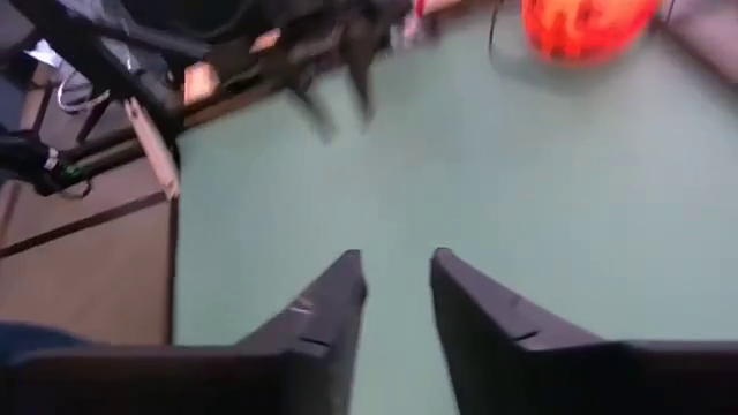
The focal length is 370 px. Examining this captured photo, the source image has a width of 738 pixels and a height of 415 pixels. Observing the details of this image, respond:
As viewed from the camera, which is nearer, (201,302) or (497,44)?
(201,302)

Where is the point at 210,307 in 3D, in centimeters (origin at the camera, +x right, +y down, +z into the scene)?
(-20.0, 12.8, 48.0)

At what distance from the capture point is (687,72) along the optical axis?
461 millimetres

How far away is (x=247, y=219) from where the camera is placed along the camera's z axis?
20.88 inches

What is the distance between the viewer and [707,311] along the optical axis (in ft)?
1.135

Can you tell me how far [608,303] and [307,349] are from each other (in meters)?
0.407

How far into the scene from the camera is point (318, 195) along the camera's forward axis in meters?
0.518

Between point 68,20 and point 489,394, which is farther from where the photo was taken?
point 68,20

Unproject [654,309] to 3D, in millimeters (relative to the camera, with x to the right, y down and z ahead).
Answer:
(276, 98, 357)

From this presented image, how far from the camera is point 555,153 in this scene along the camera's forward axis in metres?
0.457

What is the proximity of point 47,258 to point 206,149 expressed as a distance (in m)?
1.785

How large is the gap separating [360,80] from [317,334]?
1.032 feet

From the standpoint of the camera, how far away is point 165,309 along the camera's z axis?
1.627ft

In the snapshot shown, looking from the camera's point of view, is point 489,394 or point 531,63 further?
point 531,63

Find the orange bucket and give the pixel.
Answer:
[588, 23]

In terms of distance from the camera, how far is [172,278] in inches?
20.41

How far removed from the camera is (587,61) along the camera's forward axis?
507 mm

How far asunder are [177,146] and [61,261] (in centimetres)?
165.0
